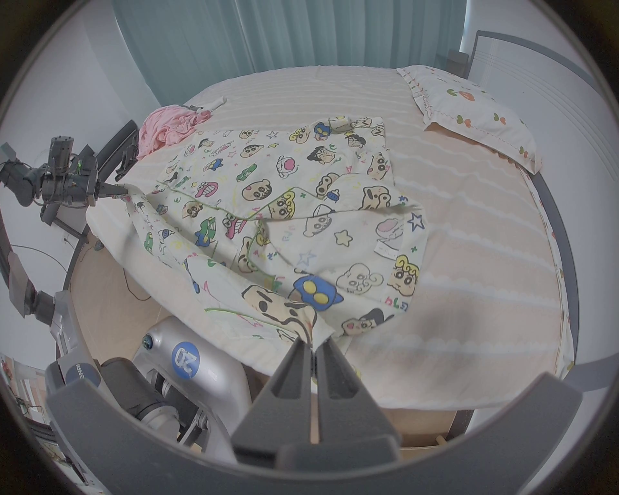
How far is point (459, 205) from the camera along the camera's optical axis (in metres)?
0.209

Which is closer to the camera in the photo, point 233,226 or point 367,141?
point 233,226

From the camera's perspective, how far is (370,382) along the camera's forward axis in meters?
0.144

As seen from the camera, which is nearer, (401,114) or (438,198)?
(438,198)

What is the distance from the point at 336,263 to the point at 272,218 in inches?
4.30

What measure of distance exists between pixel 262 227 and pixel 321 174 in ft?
0.405

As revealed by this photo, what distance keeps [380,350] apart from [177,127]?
862 millimetres

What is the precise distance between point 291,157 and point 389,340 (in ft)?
1.072

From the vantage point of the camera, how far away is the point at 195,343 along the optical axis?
1.108 feet

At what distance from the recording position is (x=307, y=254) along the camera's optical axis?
202 millimetres

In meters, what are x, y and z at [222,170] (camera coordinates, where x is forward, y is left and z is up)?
(0.307, 0.181, 0.160)

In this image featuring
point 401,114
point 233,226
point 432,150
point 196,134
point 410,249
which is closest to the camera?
point 410,249

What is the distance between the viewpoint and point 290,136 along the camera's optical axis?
314mm

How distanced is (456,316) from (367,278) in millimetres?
129

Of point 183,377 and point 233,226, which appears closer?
point 233,226

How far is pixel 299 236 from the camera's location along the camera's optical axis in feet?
0.712

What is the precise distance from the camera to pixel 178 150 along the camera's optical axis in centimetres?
41.1

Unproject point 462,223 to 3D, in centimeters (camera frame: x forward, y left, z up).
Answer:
(19.7, -23.5, 3.6)

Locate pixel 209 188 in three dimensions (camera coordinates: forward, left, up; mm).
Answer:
(285, 195, 115)

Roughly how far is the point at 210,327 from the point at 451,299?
308 millimetres

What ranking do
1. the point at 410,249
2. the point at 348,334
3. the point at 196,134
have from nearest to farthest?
the point at 348,334 → the point at 410,249 → the point at 196,134

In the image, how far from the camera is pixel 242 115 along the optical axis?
0.436 m

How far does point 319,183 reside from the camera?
240 millimetres
